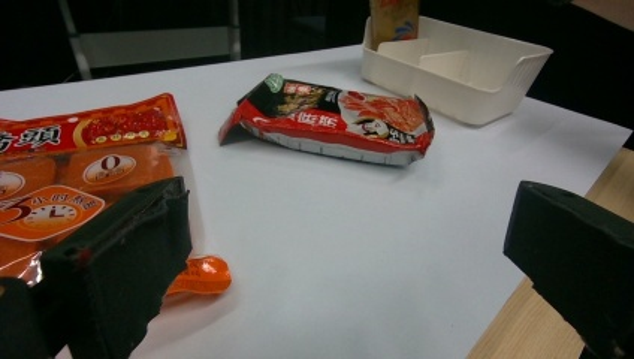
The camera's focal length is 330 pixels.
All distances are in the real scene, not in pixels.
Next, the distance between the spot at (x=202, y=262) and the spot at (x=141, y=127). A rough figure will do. Roughly 19 centimeters.
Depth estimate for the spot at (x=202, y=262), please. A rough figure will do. Depth: 18 centimeters.
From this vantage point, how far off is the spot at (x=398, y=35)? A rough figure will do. Roughly 51 centimeters.
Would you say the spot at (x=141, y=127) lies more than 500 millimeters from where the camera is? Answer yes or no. No.
